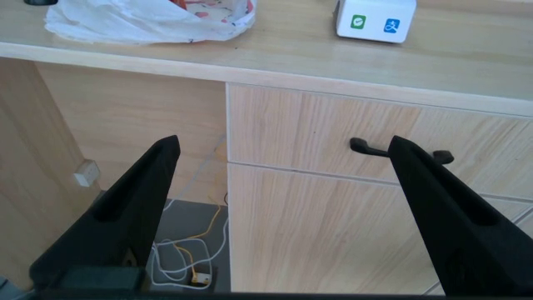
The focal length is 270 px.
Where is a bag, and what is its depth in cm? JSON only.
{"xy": [104, 21], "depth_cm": 31.2}
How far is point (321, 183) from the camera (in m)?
0.397
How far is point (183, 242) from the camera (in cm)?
112.6
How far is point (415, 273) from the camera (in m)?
0.558
